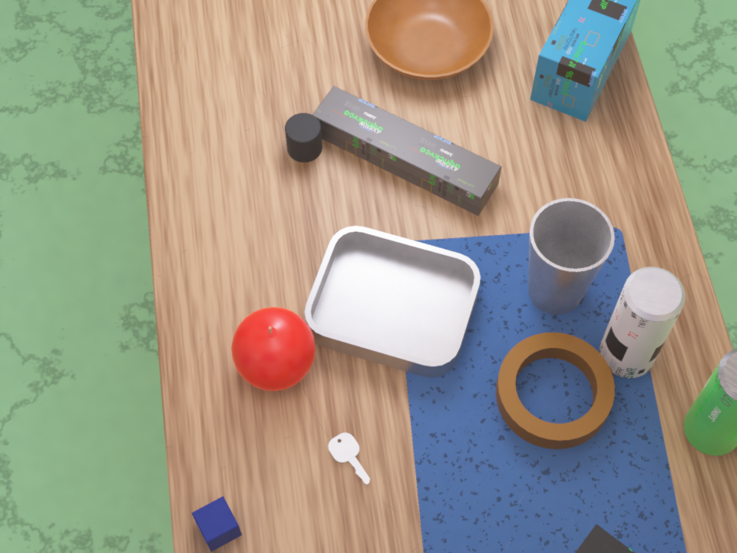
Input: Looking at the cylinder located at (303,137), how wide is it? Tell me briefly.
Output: Probably around 0.04 meters.
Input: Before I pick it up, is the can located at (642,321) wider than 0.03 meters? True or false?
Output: True.
